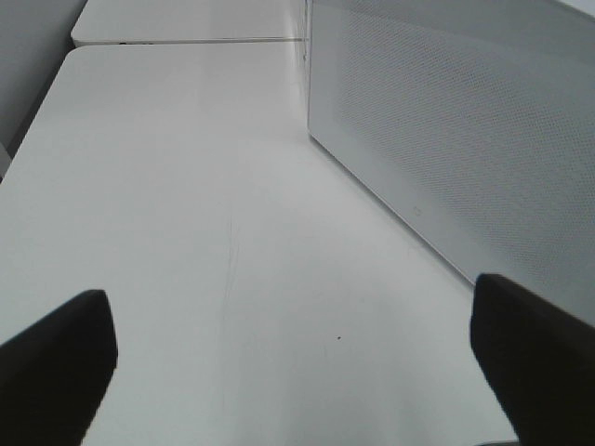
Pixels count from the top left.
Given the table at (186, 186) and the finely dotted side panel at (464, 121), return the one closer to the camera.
Looks like the finely dotted side panel.
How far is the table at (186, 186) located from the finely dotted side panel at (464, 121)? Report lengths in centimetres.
I get 29 cm.
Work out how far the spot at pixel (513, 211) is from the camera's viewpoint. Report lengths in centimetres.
I'd say 34 cm.
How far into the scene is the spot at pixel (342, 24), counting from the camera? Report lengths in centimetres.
About 41 cm from the camera.
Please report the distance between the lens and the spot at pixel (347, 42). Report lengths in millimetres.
Around 418 mm.
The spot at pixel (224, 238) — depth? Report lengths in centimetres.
45 cm or so.
